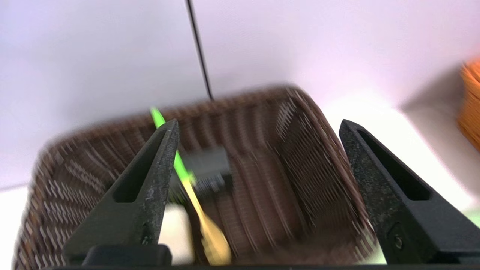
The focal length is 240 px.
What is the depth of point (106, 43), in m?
0.210
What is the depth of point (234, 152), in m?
0.342
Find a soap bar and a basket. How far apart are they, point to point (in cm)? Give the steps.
Soap bar: at (175, 231), depth: about 28.8 cm
Basket: at (469, 116), depth: about 33.0 cm
Gap across the image: about 41.7 cm
Depth gap = 33.0 - 28.8 = 4.2 cm
Total distance = sqrt(gap across the image^2 + depth gap^2) = sqrt(41.7^2 + 4.2^2) = 41.9 cm
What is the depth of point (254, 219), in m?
0.295
